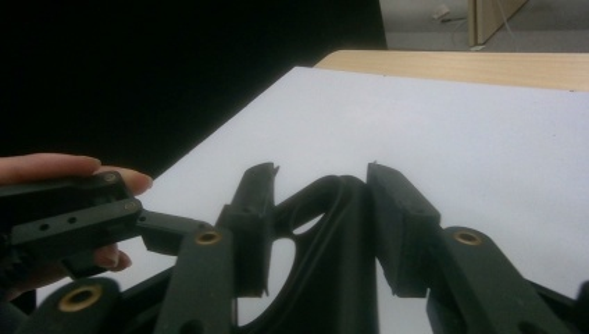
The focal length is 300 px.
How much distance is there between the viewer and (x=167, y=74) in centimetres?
103.6

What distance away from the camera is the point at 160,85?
102.4 cm

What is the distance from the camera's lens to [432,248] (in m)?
0.072

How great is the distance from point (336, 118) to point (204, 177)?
0.622ft

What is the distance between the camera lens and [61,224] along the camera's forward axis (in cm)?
12.8

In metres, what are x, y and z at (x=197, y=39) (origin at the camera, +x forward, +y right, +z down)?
(1.098, -0.352, -0.466)

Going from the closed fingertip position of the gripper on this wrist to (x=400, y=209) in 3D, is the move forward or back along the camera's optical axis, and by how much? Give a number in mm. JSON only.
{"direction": "back", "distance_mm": 37}

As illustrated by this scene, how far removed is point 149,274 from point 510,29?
1.915 metres

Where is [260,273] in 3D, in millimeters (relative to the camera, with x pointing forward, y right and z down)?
(76, -9, 27)

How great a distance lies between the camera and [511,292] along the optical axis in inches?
2.09

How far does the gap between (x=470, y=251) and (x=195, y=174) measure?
1.298 ft

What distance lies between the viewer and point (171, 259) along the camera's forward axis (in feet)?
1.035

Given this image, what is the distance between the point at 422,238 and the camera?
73mm

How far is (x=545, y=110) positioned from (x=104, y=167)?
339 millimetres

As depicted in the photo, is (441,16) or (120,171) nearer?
(120,171)

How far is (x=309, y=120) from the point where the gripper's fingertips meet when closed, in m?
0.300

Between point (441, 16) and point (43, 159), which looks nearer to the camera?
point (43, 159)

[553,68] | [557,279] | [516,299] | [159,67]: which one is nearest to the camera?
[516,299]

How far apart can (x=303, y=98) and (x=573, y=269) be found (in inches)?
14.01

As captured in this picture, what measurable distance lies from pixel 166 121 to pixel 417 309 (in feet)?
3.426

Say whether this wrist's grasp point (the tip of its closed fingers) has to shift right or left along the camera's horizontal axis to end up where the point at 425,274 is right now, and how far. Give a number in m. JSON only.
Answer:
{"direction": "right", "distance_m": 0.024}

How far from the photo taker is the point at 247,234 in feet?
0.243

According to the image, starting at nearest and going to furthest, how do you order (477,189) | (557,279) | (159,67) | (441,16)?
(557,279) → (477,189) → (159,67) → (441,16)

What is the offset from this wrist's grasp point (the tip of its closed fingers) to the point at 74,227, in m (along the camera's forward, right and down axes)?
(0.016, -0.103, 0.019)

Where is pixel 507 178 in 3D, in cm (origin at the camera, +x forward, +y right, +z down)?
(23.0, 16.3, 0.9)

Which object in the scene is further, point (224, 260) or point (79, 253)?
point (79, 253)

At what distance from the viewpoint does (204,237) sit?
0.070 m
